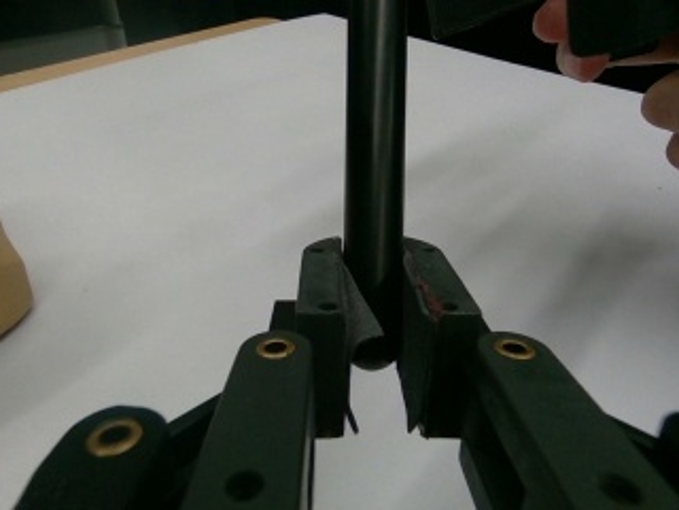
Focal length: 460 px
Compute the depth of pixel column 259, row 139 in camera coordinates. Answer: 12.0 in.
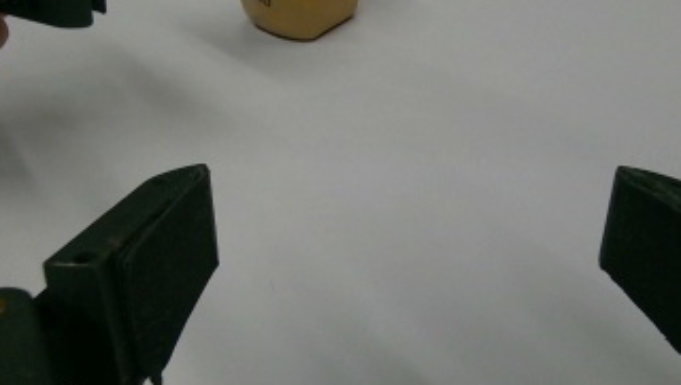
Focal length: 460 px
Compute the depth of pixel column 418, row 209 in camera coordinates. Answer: 7.6 in.
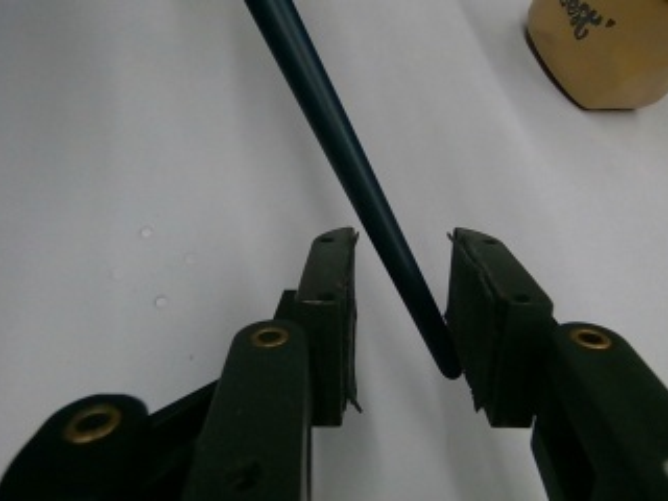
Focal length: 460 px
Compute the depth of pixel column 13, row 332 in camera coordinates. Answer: 4.5 in.
